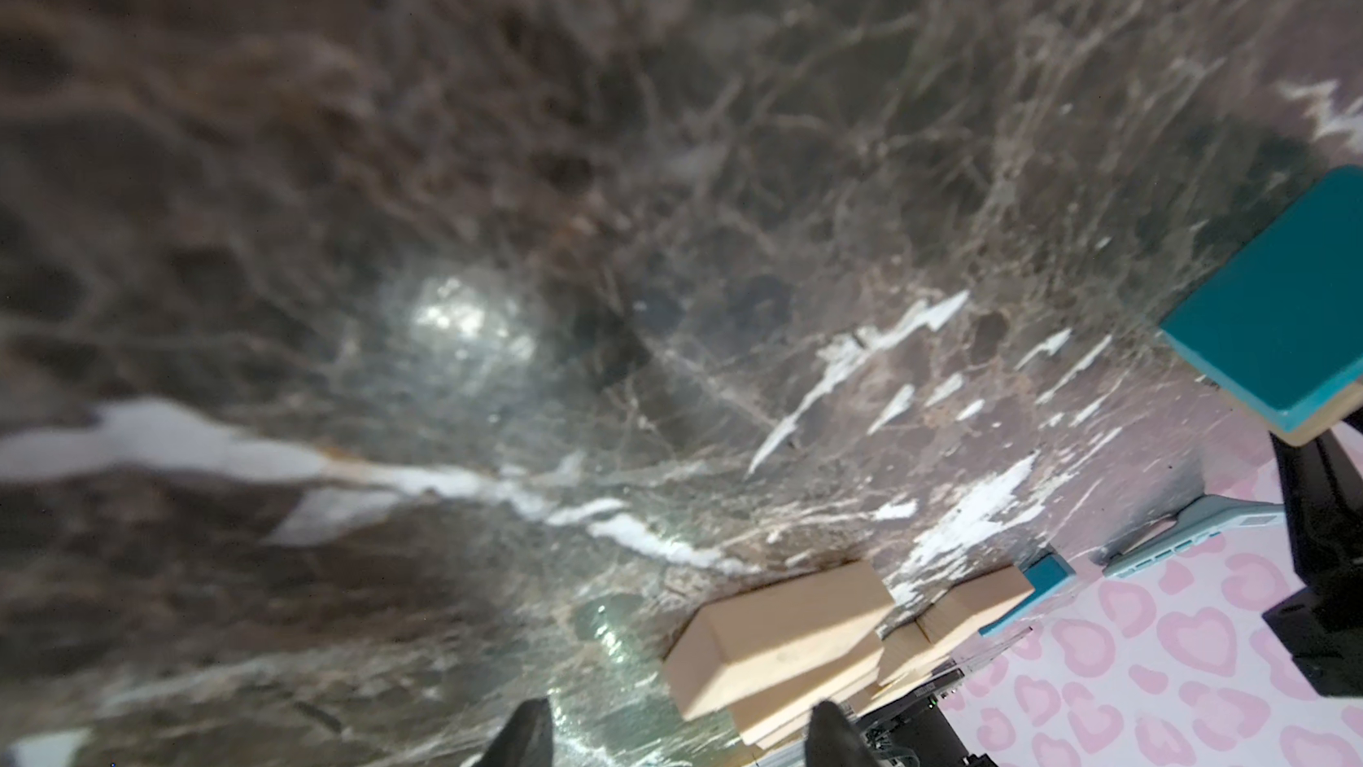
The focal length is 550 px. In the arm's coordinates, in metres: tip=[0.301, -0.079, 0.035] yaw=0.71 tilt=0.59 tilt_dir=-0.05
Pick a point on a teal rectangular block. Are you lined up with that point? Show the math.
Teal rectangular block: pixel (1329, 289)
Going straight down, the gripper lands at: (627, 605)
Offset right in the image ≈ 0.148 m
Offset up in the image ≈ 0.036 m
Image right, in the arm's axes = (cos(yaw), sin(yaw)) = (cos(0.71), sin(0.71)) = (0.758, 0.652)
Image up, in the arm's axes = (-sin(yaw), cos(yaw)) = (-0.652, 0.758)
Move = offset right * image right + offset up * image up = 0.148 * (0.758, 0.652) + 0.036 * (-0.652, 0.758) = (0.089, 0.124) m
Target = tip + move = (0.301, -0.079) + (0.089, 0.124) = (0.390, 0.045) m
Length of the move = sqrt(0.089^2 + 0.124^2) = 0.153 m
Lined up (within 0.02 m)? 0.153 >= 0.02, so no
